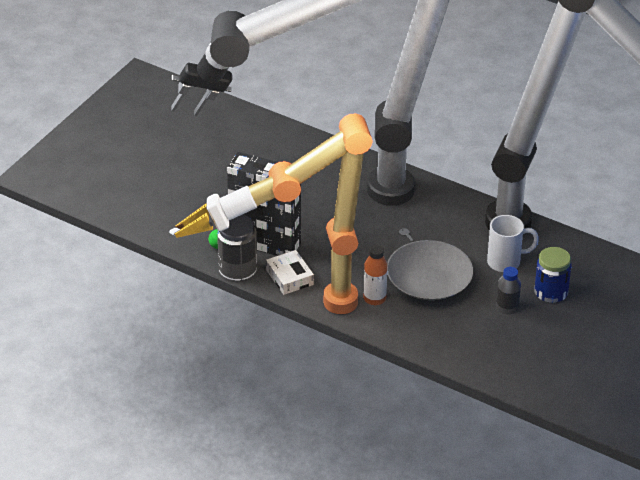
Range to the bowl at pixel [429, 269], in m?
4.39
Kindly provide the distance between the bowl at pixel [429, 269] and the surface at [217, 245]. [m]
0.46
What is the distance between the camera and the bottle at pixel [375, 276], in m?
4.25
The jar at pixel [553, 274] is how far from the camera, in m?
4.26
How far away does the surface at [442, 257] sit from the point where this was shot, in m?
4.40
